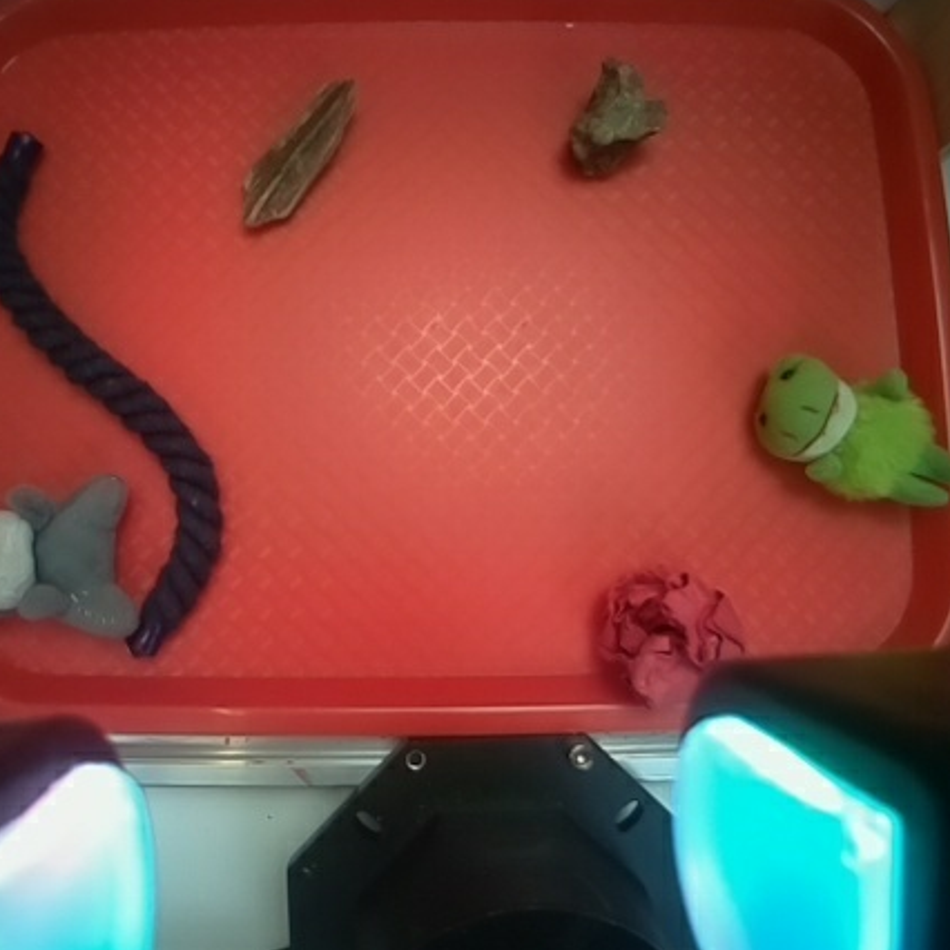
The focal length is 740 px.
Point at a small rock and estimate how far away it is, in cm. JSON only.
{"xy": [616, 119], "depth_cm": 26.8}
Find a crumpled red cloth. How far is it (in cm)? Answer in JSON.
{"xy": [667, 627], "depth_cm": 26.0}
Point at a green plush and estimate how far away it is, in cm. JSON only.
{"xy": [844, 433], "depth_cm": 26.3}
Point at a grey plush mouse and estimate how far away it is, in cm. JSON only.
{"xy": [36, 560], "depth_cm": 24.6}
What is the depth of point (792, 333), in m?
0.290
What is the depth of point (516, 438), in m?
0.285
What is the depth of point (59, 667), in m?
0.274
